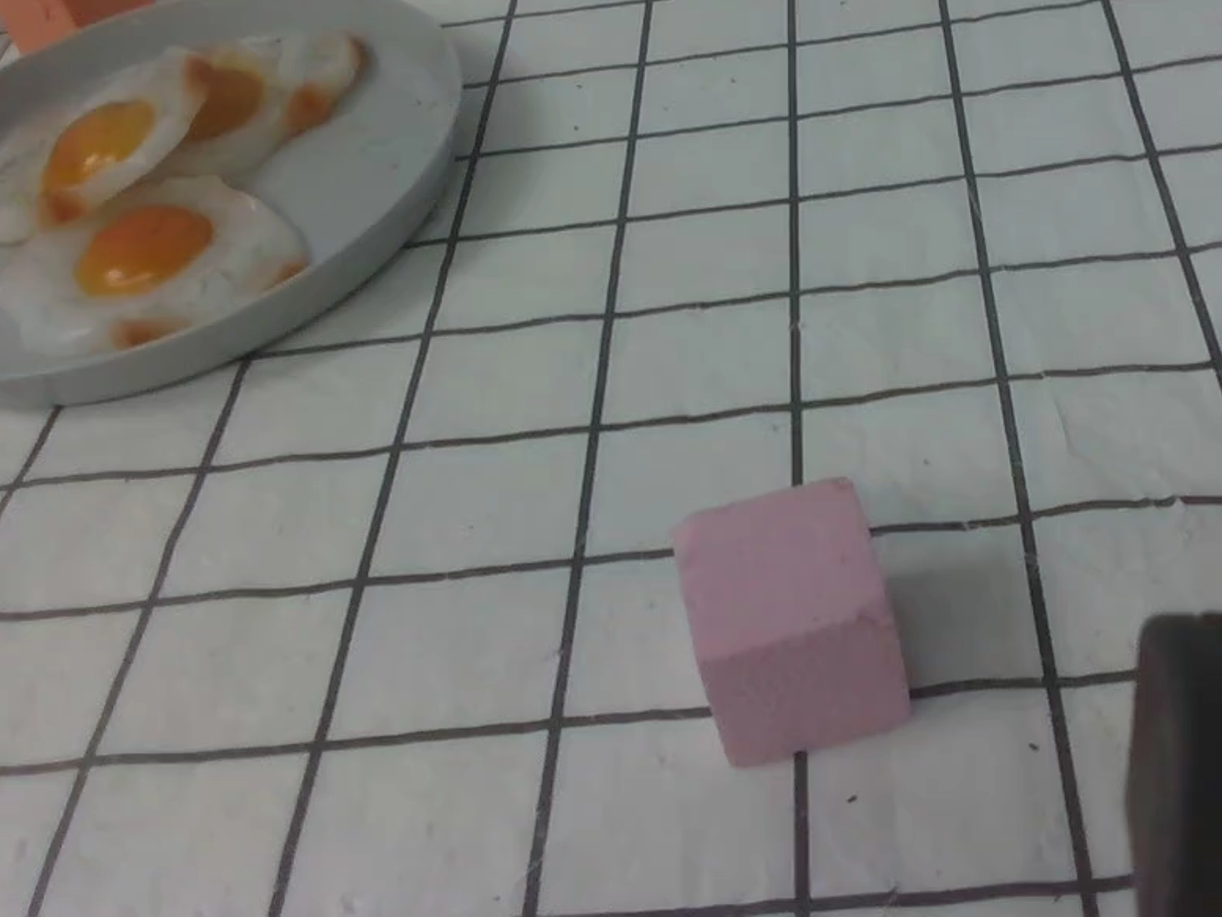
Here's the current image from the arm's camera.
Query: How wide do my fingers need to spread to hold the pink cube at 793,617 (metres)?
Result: It's about 0.035 metres across.
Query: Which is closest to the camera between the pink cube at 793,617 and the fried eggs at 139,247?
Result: The pink cube is closer to the camera.
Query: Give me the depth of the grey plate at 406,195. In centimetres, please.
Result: Its depth is about 37.9 centimetres.
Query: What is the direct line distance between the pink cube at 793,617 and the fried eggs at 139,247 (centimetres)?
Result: About 25.1 centimetres, straight-line.
